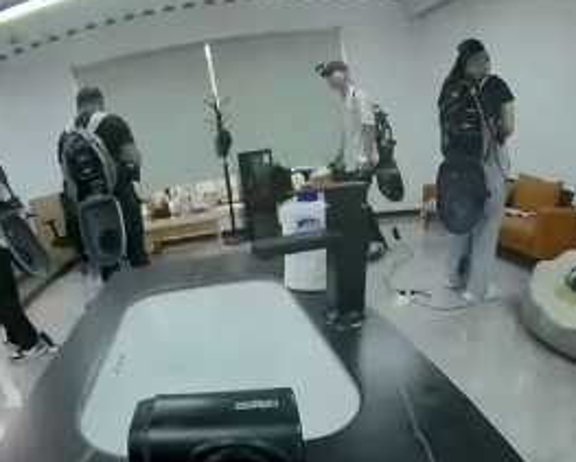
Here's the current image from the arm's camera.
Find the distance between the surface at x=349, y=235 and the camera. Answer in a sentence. The surface at x=349, y=235 lies at roughly 18.1 inches from the camera.
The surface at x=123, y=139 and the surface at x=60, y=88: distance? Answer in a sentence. Measured point to point, the surface at x=123, y=139 and the surface at x=60, y=88 are 100.8 inches apart.
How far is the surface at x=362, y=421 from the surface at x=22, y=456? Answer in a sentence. The surface at x=362, y=421 and the surface at x=22, y=456 sit about 13.8 inches from each other.
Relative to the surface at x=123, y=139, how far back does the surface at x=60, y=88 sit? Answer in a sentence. Relative to the camera, the surface at x=60, y=88 is deeper than the surface at x=123, y=139 by 57.8 inches.
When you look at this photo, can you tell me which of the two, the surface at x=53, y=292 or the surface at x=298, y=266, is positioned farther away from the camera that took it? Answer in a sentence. Of the pair the surface at x=53, y=292 and the surface at x=298, y=266, the one farther out is the surface at x=53, y=292.
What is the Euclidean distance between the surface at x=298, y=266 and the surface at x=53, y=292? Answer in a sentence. The vector from the surface at x=298, y=266 to the surface at x=53, y=292 has a length of 127.7 inches.
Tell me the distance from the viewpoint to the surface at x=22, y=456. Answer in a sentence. Seen from the camera, the surface at x=22, y=456 lies at a depth of 8.0 inches.
